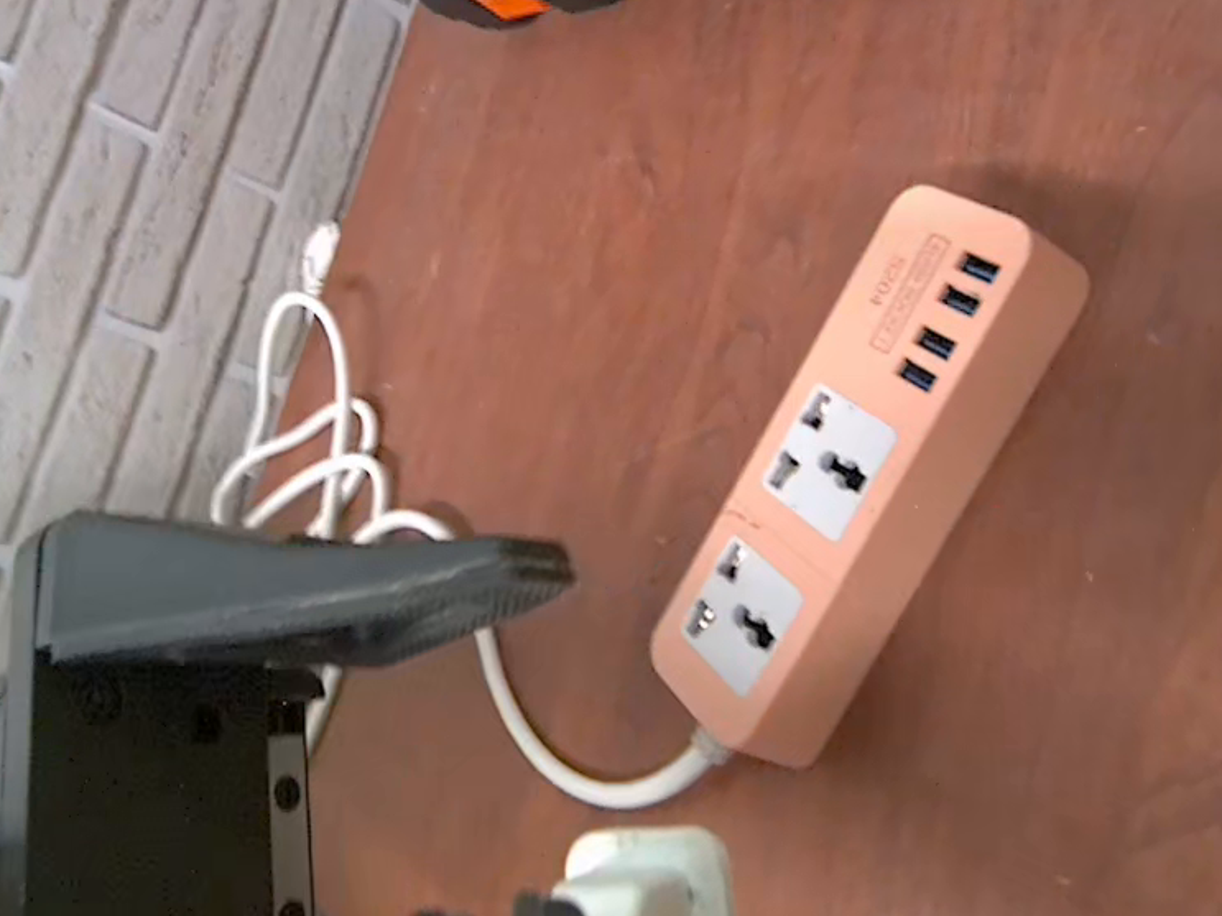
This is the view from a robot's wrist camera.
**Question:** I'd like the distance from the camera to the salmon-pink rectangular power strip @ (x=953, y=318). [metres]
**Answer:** approximately 0.298 m

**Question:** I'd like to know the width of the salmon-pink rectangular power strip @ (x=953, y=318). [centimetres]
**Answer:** approximately 5.7 cm

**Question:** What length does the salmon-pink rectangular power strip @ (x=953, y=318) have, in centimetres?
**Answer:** approximately 15.7 cm

